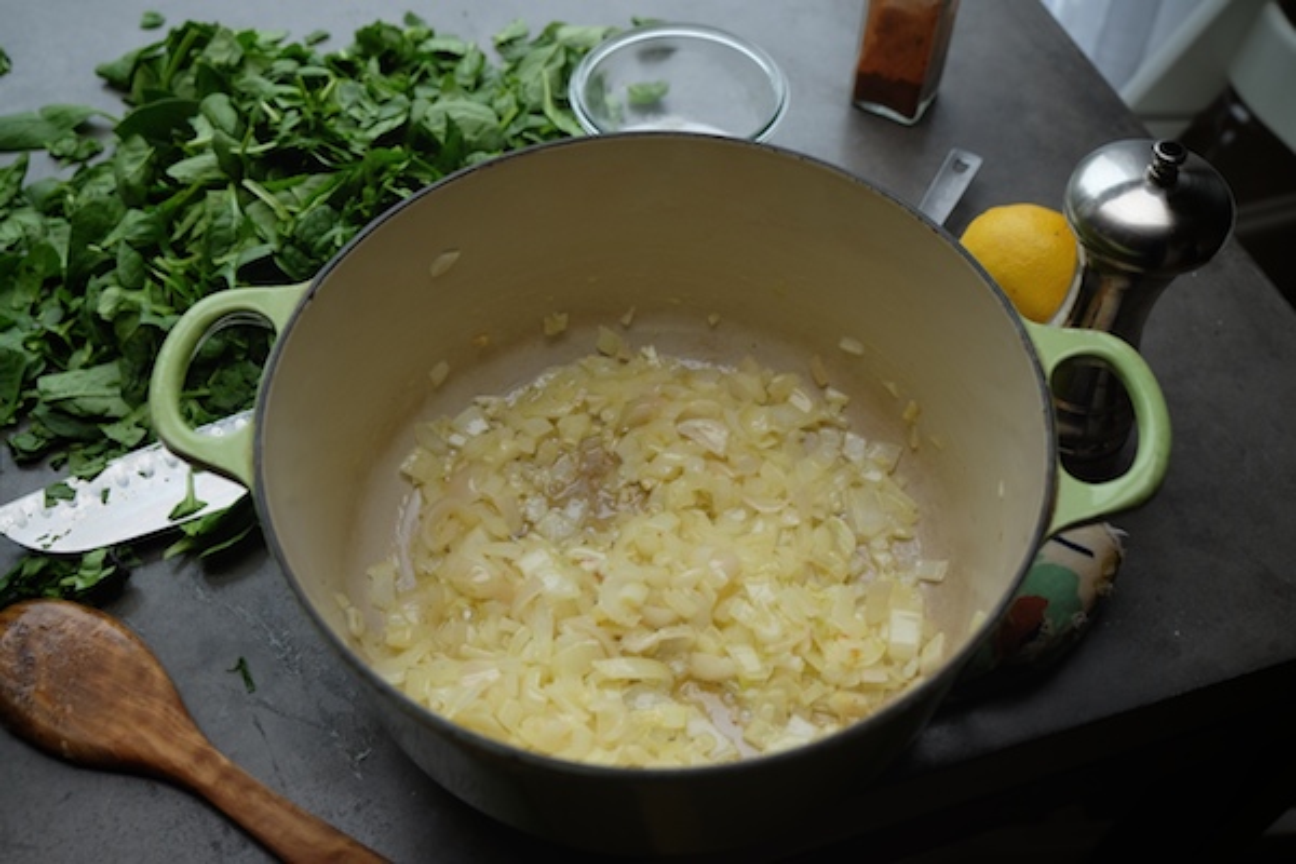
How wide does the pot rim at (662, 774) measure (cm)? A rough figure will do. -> 25
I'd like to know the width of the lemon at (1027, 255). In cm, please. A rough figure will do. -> 5
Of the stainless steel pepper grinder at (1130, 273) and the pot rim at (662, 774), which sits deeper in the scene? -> stainless steel pepper grinder
